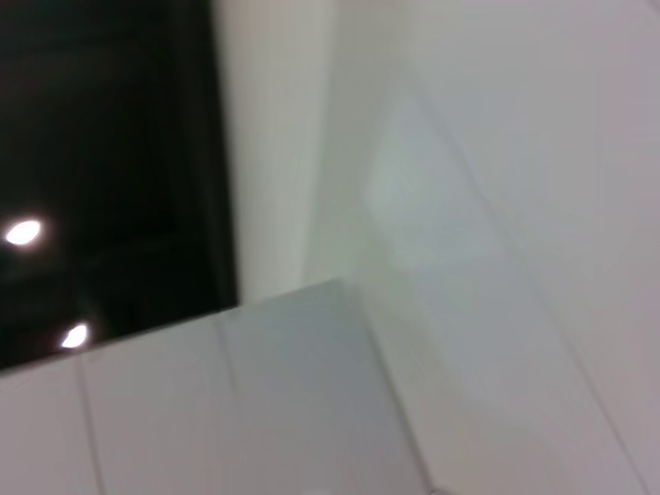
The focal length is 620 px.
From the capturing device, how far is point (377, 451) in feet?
3.778

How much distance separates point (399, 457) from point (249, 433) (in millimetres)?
283

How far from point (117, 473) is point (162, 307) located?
118.80 inches

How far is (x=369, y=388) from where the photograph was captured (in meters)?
1.238

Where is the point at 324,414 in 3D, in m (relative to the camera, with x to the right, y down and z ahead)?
(-0.025, 0.317, 1.205)

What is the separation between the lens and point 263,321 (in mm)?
1360

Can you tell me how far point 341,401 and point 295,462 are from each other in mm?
149

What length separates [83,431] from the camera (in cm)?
118.1

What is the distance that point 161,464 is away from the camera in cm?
113.5

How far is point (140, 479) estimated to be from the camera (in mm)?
1115

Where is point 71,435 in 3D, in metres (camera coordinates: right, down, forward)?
(-0.494, 0.347, 1.174)

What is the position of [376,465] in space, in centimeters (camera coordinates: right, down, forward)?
(7.2, 39.0, 113.2)

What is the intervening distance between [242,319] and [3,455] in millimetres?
509

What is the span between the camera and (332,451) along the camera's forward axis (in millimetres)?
1153

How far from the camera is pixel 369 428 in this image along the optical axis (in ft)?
3.876

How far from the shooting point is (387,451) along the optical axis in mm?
1151

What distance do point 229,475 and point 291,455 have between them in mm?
115
